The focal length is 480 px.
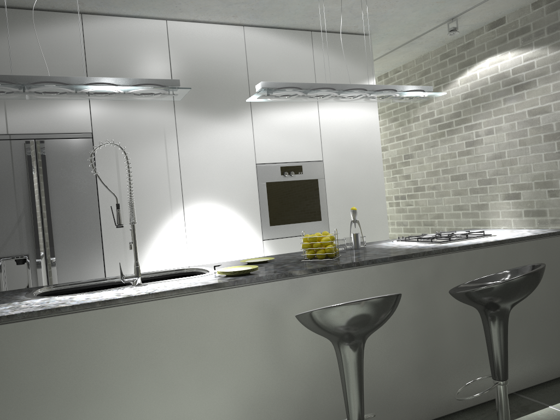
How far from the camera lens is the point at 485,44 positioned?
5.04m

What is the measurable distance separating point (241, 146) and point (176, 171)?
63 centimetres

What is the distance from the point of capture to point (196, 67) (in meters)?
4.22

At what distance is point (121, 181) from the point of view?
3.94 meters

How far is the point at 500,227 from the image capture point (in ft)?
16.6

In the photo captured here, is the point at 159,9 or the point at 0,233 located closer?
the point at 0,233

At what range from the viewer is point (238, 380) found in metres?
2.31

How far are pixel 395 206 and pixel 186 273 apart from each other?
13.9 feet

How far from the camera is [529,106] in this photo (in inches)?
183

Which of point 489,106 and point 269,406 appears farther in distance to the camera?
point 489,106

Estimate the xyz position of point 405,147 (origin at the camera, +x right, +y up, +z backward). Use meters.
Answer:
(1.64, 0.82, -6.33)

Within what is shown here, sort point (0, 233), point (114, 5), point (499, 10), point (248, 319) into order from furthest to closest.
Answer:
point (499, 10) → point (114, 5) → point (0, 233) → point (248, 319)

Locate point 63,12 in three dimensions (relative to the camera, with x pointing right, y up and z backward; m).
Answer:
(-1.69, 1.54, -3.80)

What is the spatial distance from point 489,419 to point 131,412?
1.97 m

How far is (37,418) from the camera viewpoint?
1.96 m

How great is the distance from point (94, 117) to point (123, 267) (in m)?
1.22

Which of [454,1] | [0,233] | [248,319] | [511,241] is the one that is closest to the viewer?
[248,319]

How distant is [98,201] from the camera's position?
3.96m

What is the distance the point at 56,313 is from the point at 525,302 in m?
2.74

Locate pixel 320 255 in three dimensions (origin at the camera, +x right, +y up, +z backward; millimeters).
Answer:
(233, -261, -2806)

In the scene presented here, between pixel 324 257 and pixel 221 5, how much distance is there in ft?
7.86

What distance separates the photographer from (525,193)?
475 centimetres

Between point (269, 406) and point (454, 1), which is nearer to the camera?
point (269, 406)
